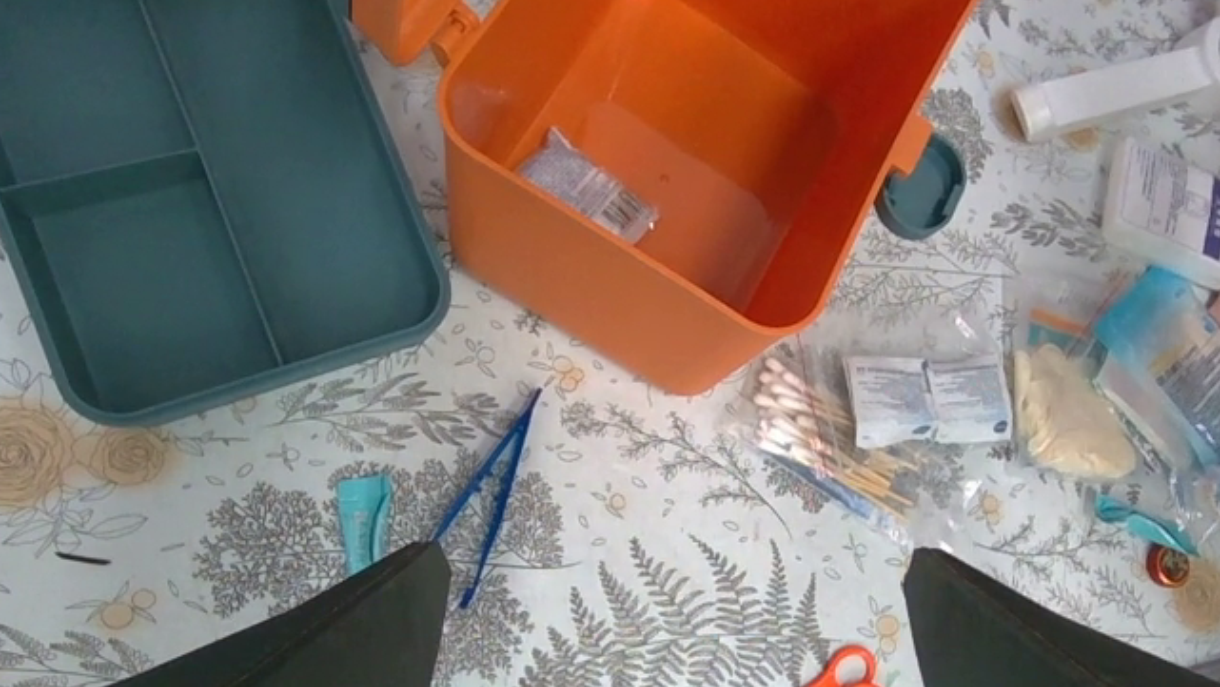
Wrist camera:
how wide would u say the gauze packets is
No need to be exact.
Around 4 cm
Straight-line distance, the tray at (128,299) to the swabs at (811,442)? No need to be exact.
Around 32 cm
From where this photo was taken, how far away is the gauze packets? No need to be exact.
Around 44 cm
Measure the straight-line distance from the gauze packets at (924,398) to the small bag at (589,185). No need to be exact.
Around 21 cm
